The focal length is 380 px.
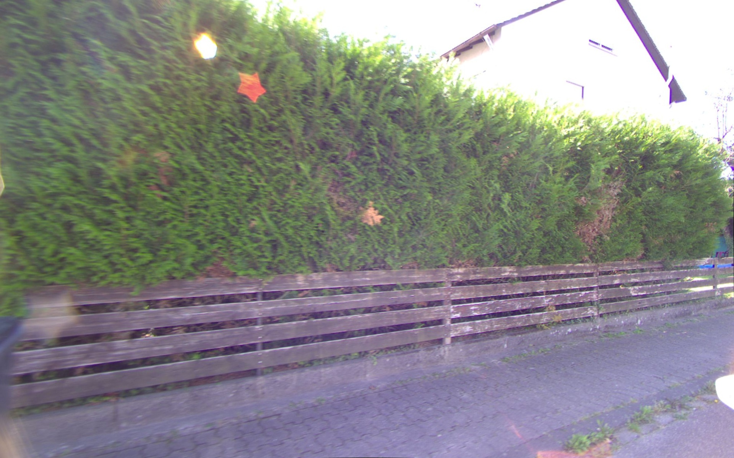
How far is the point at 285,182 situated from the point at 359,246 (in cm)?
95

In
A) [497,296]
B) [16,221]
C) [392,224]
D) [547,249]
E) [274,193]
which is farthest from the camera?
[497,296]

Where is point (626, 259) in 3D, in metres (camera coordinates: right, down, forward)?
(4.17, 0.44, 6.13)

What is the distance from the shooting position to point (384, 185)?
369 cm

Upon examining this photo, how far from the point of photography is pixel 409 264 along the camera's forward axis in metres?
3.97

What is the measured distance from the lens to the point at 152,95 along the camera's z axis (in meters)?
2.52

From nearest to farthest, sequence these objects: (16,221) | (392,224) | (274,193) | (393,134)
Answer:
(16,221), (274,193), (393,134), (392,224)

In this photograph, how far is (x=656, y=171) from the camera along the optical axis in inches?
224

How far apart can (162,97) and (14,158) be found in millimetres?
908

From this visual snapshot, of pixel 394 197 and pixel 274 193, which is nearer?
pixel 274 193

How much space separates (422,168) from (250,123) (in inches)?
68.1

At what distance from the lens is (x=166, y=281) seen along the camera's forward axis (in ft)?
9.83

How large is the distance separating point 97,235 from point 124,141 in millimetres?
643

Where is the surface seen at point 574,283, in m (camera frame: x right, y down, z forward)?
(2.96, 0.72, 5.44)

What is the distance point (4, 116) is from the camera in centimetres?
221

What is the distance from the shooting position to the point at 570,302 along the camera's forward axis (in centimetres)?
571

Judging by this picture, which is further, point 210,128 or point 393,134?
point 393,134

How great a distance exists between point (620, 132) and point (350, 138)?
4462mm

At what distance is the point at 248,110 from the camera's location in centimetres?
285

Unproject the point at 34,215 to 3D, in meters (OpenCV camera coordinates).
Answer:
(-2.06, -0.10, 2.31)

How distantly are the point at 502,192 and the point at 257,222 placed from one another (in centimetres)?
292

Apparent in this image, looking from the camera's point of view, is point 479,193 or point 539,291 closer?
point 479,193

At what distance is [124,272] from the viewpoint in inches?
102
